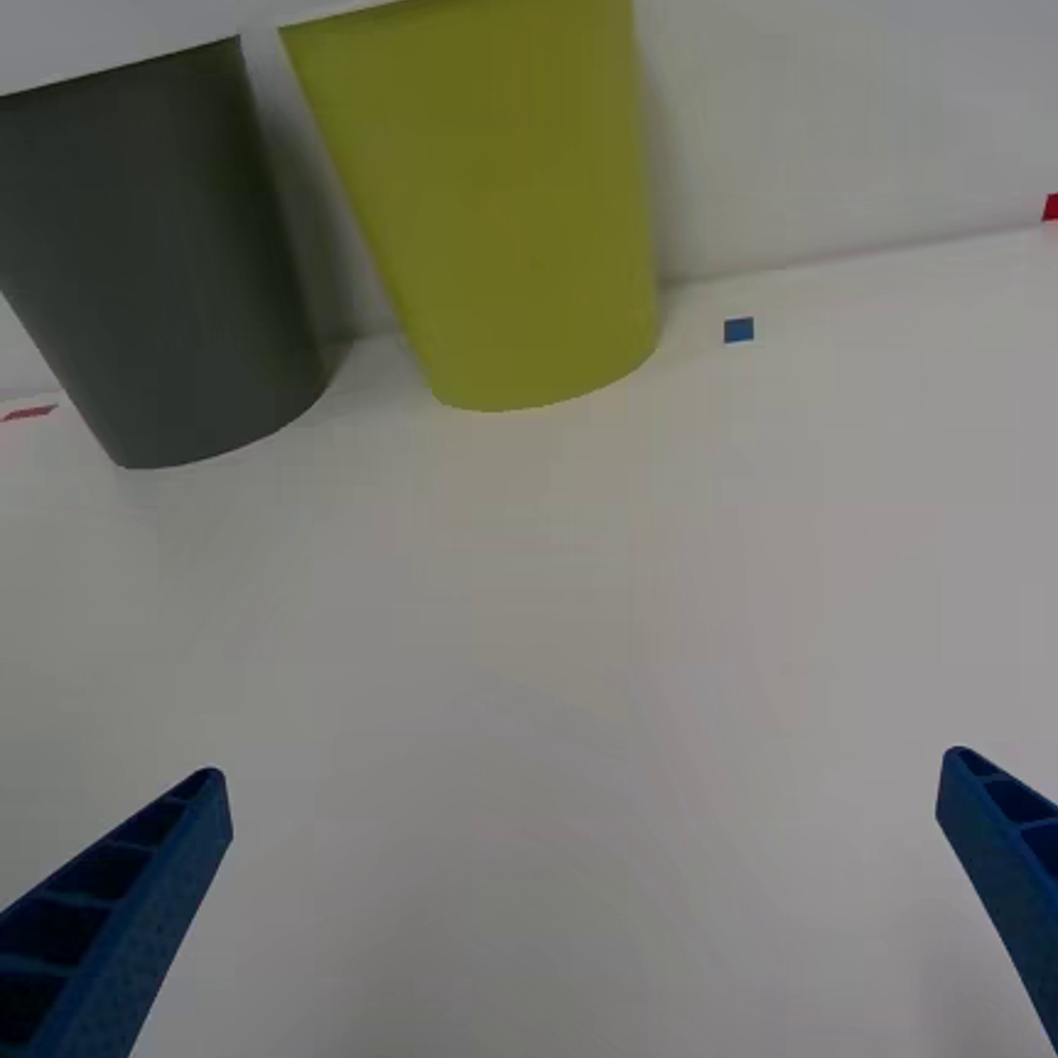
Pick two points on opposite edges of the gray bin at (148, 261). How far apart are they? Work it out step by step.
Physical size ≈ 23.1 cm
Edge pixels: (94, 73), (200, 459)
Size in pixels = √((200 − 94)² + (459 − 73)²) = 400 px
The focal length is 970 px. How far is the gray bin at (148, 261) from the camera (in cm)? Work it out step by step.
Distance from the camera = focal length × physical size ÷ size in pixels = 970 × 23.1 ÷ 400 = 56.0 cm
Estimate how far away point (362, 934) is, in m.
0.284
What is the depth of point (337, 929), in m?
0.286
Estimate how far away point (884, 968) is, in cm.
24.3
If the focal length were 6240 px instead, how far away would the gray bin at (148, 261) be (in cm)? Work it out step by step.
Distance from the camera = focal length × physical size ÷ size in pixels = 6240 × 23.1 ÷ 400 = 360.4 cm
